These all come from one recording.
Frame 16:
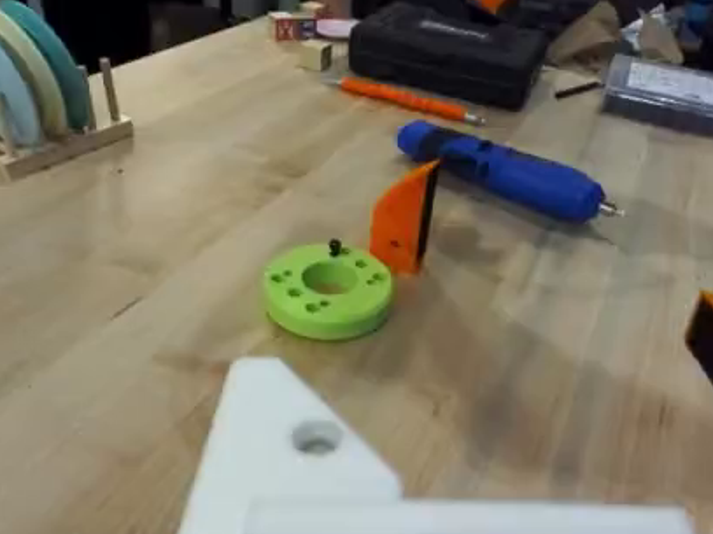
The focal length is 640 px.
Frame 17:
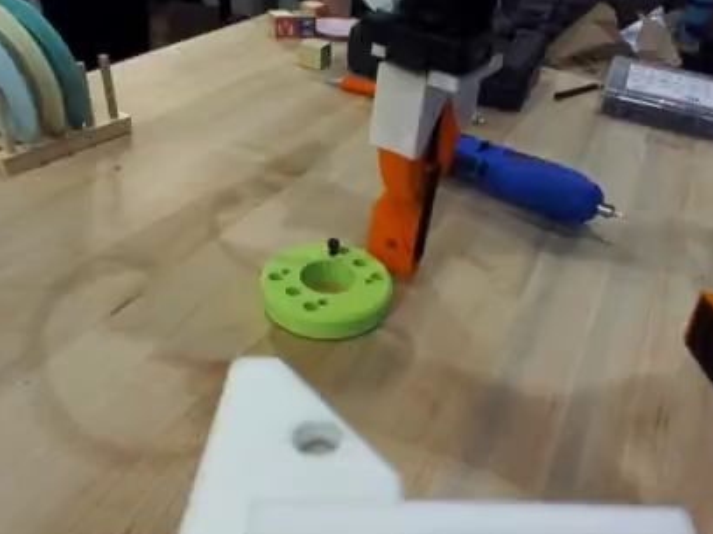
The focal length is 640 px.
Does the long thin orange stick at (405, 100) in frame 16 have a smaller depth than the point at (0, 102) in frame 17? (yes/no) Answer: no
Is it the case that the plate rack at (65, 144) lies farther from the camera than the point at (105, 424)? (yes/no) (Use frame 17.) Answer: yes
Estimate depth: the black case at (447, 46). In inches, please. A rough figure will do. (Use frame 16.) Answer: 30
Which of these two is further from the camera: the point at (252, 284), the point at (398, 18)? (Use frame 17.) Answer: point at (252, 284)
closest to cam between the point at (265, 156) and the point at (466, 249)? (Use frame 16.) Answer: point at (466, 249)
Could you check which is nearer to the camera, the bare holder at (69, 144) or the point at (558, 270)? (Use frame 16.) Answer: point at (558, 270)
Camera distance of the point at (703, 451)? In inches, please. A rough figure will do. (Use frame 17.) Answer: 14
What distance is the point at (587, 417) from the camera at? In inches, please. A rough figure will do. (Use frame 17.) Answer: 15
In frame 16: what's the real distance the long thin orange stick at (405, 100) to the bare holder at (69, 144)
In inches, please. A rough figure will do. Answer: 14
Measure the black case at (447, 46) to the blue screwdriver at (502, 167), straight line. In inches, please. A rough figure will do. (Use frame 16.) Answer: 11
